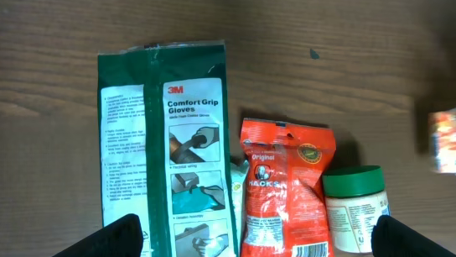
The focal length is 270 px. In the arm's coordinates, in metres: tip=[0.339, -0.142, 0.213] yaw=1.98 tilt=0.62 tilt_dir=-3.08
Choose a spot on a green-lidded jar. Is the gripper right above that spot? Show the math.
Green-lidded jar: at (354, 184)
Going straight down, the gripper lands at: (211, 189)
Gap right in the picture ≈ 0.145 m
Gap up in the picture ≈ 0.006 m
Picture right, in the arm's axes = (cos(yaw), sin(yaw)) = (cos(1.98), sin(1.98)) = (-0.398, 0.917)
Picture up, in the arm's axes = (-sin(yaw), cos(yaw)) = (-0.917, -0.398)
Move = gap right × picture right + gap up × picture up = 0.145 × (-0.398, 0.917) + 0.006 × (-0.917, -0.398) = (-0.063, 0.131) m
Goal = tip + move = (0.339, -0.142) + (-0.063, 0.131) = (0.276, -0.011) m
Length of the move = √((-0.063)² + 0.131²) = 0.145 m
Lined up (within 0.02 m)? 0.145 ≥ 0.02, so no
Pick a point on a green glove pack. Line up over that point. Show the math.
Green glove pack: at (166, 182)
Going straight down, the gripper lands at: (211, 189)
Gap right in the picture ≈ -0.044 m
Gap up in the picture ≈ 0.006 m
Picture right, in the arm's axes = (cos(yaw), sin(yaw)) = (cos(1.98), sin(1.98)) = (-0.398, 0.917)
Picture up, in the arm's axes = (-sin(yaw), cos(yaw)) = (-0.917, -0.398)
Move = gap right × picture right + gap up × picture up = -0.044 × (-0.398, 0.917) + 0.006 × (-0.917, -0.398) = (0.012, -0.043) m
Goal = tip + move = (0.339, -0.142) + (0.012, -0.043) = (0.351, -0.185) m
Length of the move = √(0.012² + (-0.043)²) = 0.045 m
Lined up to begin with (within 0.02 m)? 0.045 ≥ 0.02, so no
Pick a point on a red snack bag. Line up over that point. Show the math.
Red snack bag: at (289, 149)
Going straight down, the gripper lands at: (211, 189)
Gap right in the picture ≈ 0.085 m
Gap up in the picture ≈ 0.042 m
Picture right, in the arm's axes = (cos(yaw), sin(yaw)) = (cos(1.98), sin(1.98)) = (-0.398, 0.917)
Picture up, in the arm's axes = (-sin(yaw), cos(yaw)) = (-0.917, -0.398)
Move = gap right × picture right + gap up × picture up = 0.085 × (-0.398, 0.917) + 0.042 × (-0.917, -0.398) = (-0.072, 0.061) m
Goal = tip + move = (0.339, -0.142) + (-0.072, 0.061) = (0.267, -0.081) m
Length of the move = √((-0.072)² + 0.061²) = 0.094 m
Lined up to begin with (within 0.02 m)? 0.094 ≥ 0.02, so no
